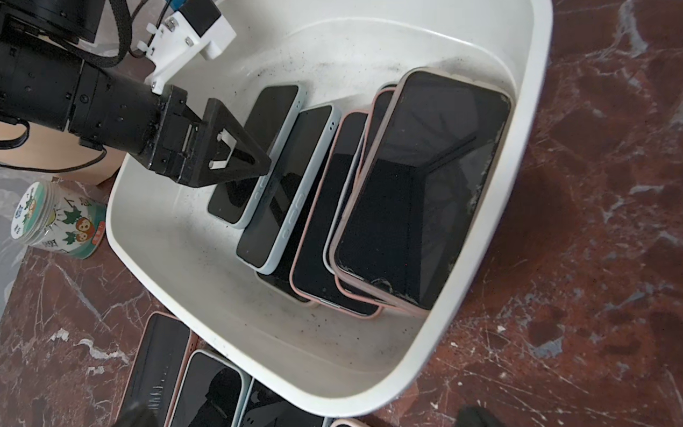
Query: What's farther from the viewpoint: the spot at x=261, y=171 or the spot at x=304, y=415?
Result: The spot at x=261, y=171.
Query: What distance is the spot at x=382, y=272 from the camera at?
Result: Around 9.3 inches.
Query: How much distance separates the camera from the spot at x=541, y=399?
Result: Around 8.6 inches.
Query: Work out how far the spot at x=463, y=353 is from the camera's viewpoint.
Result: Around 9.6 inches.
